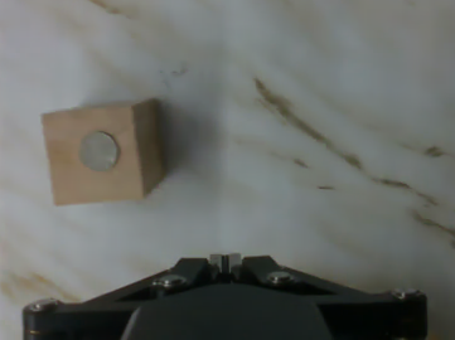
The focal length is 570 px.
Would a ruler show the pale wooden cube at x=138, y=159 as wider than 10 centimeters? no
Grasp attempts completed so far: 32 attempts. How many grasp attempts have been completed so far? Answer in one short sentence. So far, 32 attempts have been completed.
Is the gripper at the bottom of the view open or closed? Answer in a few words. It looks closed.
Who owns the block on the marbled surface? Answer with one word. Unknown
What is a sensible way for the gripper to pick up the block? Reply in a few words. Grip two opposite sides, keeping it level.
